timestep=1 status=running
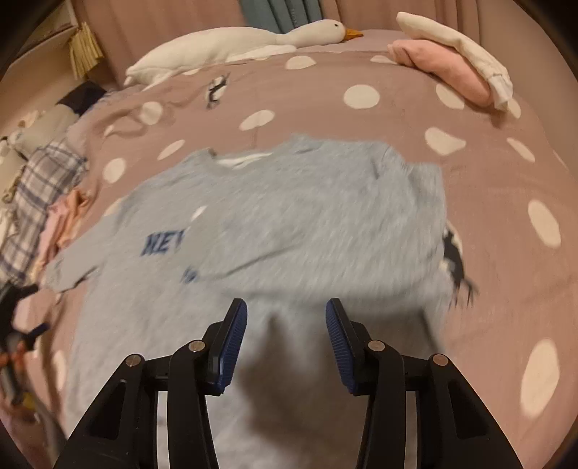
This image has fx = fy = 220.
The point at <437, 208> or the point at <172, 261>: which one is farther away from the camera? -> point at <172, 261>
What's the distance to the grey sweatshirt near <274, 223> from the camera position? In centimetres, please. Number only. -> 18.9
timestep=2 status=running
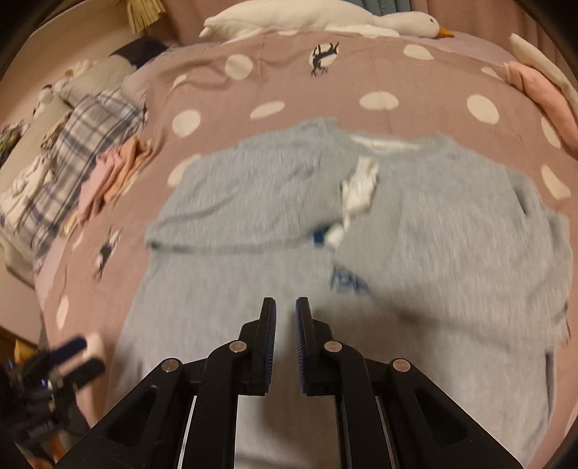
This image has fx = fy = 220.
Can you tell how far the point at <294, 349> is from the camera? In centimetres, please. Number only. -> 14.0
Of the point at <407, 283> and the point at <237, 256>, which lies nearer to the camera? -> point at <407, 283>
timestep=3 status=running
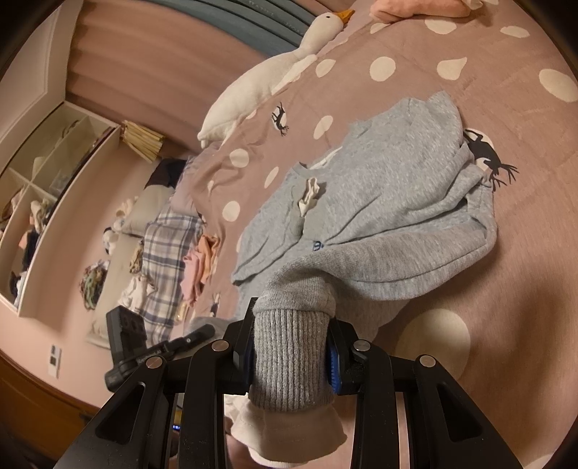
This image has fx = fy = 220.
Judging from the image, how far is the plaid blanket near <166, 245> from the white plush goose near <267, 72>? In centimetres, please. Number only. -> 88.7
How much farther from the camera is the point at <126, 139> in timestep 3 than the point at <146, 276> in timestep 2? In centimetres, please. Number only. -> 106.3
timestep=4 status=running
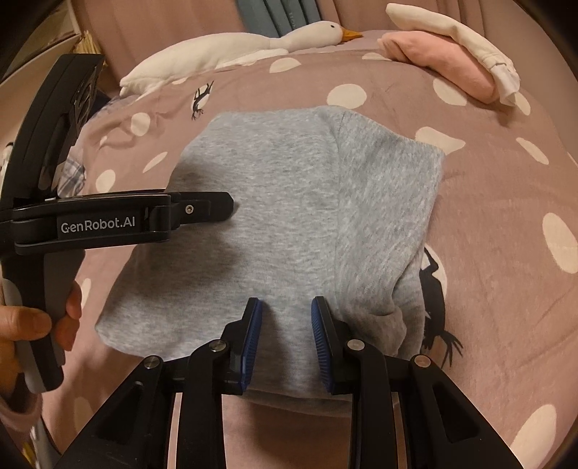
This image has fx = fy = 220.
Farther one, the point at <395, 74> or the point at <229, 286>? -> point at <395, 74>
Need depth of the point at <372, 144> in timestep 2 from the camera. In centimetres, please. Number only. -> 22.9
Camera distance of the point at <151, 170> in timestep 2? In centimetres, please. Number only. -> 36.4
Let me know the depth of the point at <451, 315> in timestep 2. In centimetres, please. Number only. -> 11.4
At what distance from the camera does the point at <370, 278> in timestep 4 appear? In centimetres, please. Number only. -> 10.4
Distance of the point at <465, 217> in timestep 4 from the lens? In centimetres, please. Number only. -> 13.7
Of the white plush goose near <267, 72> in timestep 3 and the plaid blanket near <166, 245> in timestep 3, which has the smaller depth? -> white plush goose
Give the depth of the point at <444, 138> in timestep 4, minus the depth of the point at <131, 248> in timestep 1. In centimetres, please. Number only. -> -4.6
